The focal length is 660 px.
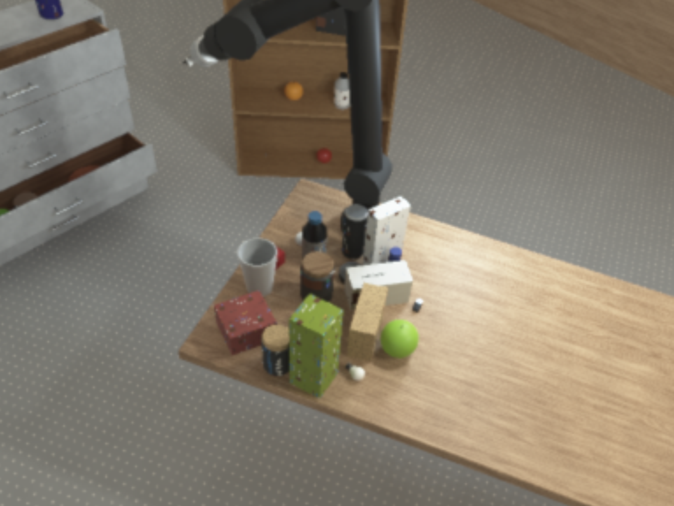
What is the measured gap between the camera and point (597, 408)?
130.8 cm

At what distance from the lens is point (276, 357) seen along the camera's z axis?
1276mm

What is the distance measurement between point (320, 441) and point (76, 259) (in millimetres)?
1174

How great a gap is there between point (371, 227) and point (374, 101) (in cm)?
26.7

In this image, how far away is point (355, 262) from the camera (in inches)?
60.32

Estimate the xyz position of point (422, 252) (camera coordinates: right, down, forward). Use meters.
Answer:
(0.207, -0.001, 1.594)

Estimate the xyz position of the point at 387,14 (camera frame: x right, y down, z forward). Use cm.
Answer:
(19.2, -89.5, 255.9)

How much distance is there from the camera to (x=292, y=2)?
1238mm

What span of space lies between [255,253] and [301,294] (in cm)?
13.3

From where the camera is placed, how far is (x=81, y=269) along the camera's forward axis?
2472 millimetres

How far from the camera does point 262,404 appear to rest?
83.07 inches

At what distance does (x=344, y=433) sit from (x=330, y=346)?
3.037ft

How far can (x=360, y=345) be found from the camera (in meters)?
1.33

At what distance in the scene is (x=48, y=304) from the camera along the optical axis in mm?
2352
